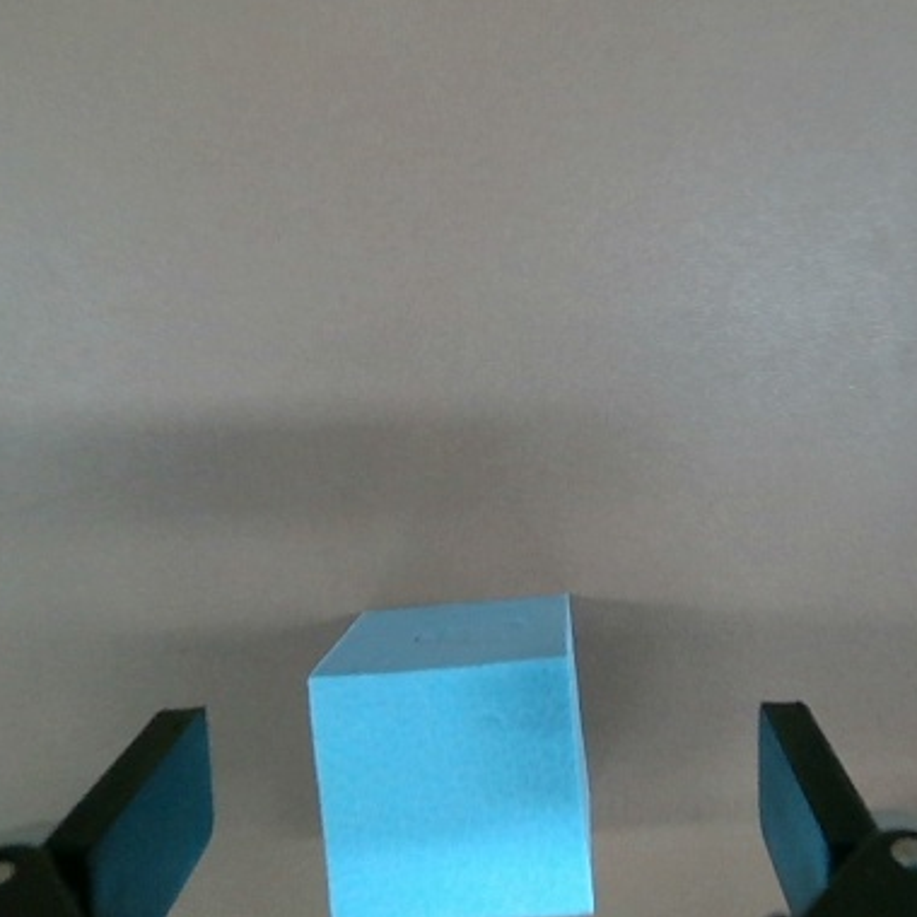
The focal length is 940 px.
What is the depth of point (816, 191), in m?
0.261
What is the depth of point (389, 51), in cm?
26.3
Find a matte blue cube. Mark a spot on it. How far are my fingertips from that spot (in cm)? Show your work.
Where the fingertips would meet: at (485, 722), depth ≈ 16.4 cm
Matte blue cube: at (452, 775), depth ≈ 20.6 cm
Forward = object depth - fingertip depth = 20.6 - 16.4 = 4.2 cm
Right of the fingertips ≈ -1.0 cm
Down from the fingertips ≈ 2.7 cm
Distance = sqrt(forward^2 + right^2 + down^2) = sqrt(4.2^2 + (-1.0)^2 + 2.7^2) = 5.1 cm
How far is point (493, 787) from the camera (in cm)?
20.6
